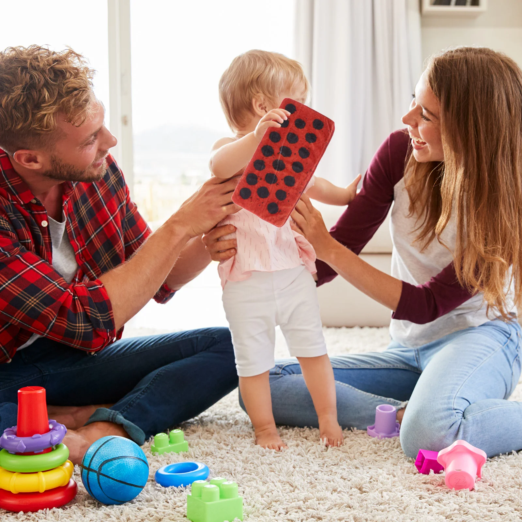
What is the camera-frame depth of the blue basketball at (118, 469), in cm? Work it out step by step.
Opposite edges: (114, 436), (114, 504)
Real size across the line of sight ≈ 11.0 cm
Size in the image = 504 − 436 = 68 px
Focal length ≈ 580 px
Distance from the camera = focal length × real size / size in the image = 580 × 11.0 / 68 = 93.8 cm
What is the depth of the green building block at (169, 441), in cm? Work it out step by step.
Opposite edges: (151, 446), (188, 443)
Real size across the line of sight ≈ 7.6 cm
Size in the image = √((188 − 151)² + (446 − 443)²) = 37 px
Distance from the camera = focal length × real size / size in the image = 580 × 7.6 / 37 = 119.1 cm
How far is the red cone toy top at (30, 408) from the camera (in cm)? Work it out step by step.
Opposite edges: (32, 386), (32, 436)
Real size across the line of sight ≈ 7.9 cm
Size in the image = 436 − 386 = 50 px
Distance from the camera = focal length × real size / size in the image = 580 × 7.9 / 50 = 91.6 cm
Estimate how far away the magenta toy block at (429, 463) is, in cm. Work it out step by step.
Opposite edges: (415, 465), (442, 465)
Real size across the line of sight ≈ 5.0 cm
Size in the image = 442 − 415 = 27 px
Distance from the camera = focal length × real size / size in the image = 580 × 5.0 / 27 = 107.4 cm
